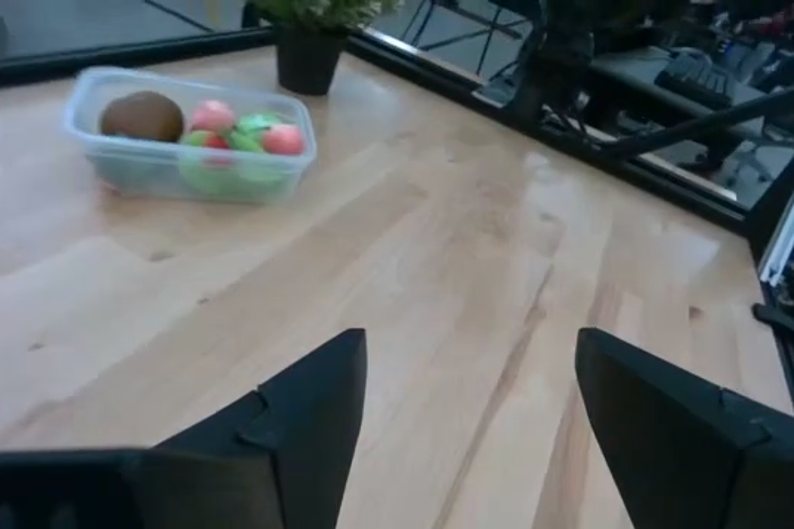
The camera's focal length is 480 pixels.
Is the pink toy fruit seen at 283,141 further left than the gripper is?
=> yep
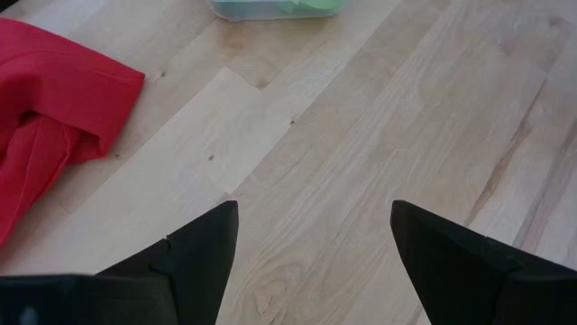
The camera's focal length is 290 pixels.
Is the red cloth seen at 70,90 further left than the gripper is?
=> yep
